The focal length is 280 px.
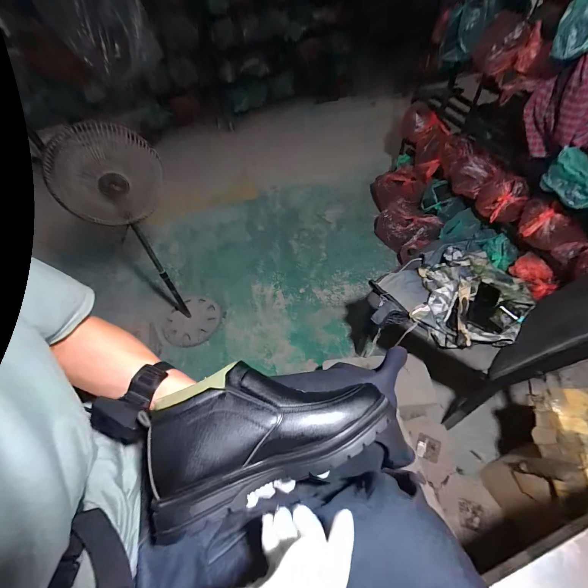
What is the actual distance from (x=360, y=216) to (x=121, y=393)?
180.3cm

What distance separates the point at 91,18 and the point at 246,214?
5.357 ft

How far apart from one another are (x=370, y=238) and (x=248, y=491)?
164.8 centimetres

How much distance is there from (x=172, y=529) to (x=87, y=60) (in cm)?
284.3

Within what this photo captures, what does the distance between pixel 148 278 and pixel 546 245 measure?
6.500 feet

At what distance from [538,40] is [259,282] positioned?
1.485 metres

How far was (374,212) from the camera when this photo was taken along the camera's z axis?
1.906m

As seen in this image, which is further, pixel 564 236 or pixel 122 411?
pixel 564 236

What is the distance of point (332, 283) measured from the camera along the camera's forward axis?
5.067ft

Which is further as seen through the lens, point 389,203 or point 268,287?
point 389,203

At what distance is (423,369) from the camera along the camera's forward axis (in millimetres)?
1039

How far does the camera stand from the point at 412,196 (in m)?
1.692

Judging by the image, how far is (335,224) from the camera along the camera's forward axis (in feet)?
5.929

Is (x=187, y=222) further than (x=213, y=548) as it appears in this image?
Yes

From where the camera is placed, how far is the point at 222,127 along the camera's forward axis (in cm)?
217.7

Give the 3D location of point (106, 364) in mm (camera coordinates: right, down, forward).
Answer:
(-255, 96, 374)

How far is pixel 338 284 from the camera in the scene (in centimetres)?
153.8

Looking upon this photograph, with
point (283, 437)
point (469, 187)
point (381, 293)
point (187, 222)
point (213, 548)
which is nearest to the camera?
point (283, 437)

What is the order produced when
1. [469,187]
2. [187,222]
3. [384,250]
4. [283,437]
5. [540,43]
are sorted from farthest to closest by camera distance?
[187,222] > [384,250] > [469,187] > [540,43] > [283,437]

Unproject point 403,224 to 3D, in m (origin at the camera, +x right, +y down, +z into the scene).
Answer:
(0.623, -0.397, 1.571)

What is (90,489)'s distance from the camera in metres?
0.319

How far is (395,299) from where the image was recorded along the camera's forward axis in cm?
91.3

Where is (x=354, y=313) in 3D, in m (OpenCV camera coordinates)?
(0.306, 0.100, 1.385)
